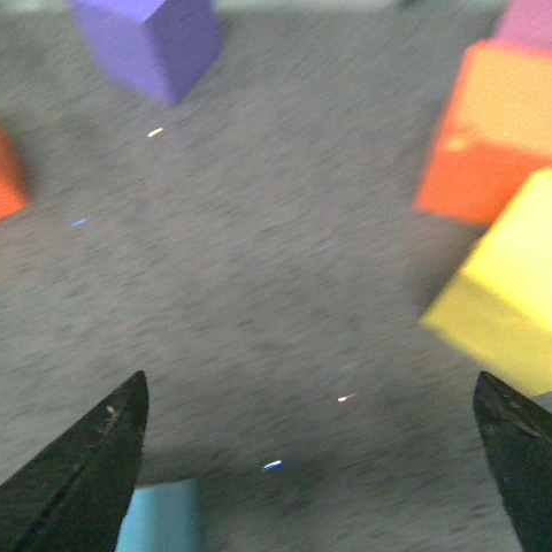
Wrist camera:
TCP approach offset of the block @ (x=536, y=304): 57 mm
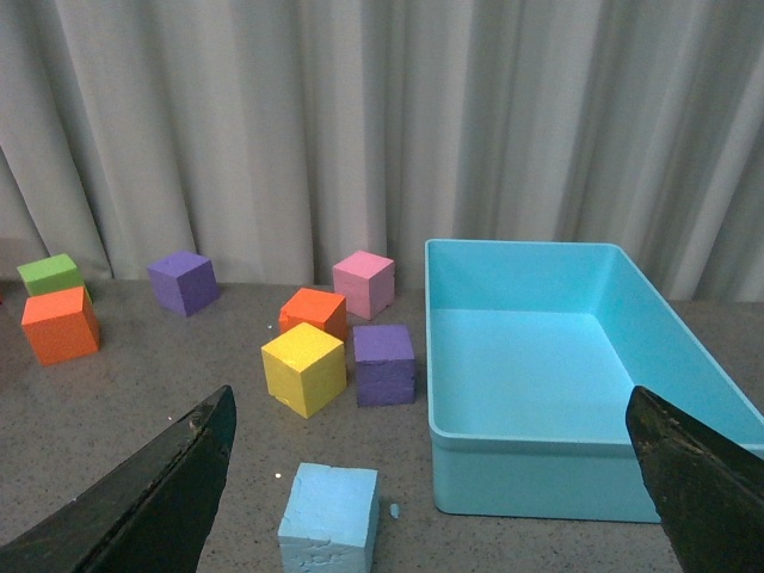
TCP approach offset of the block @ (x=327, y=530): 115 mm
